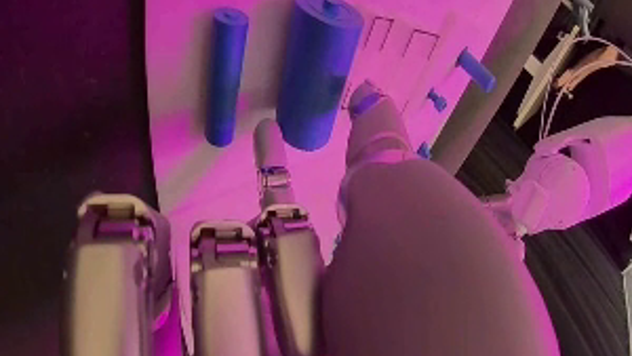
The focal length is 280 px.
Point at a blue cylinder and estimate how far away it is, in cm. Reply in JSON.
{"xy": [325, 30], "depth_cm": 10.8}
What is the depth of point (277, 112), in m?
0.146
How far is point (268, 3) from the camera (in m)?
0.113
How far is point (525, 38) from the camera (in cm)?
46.3
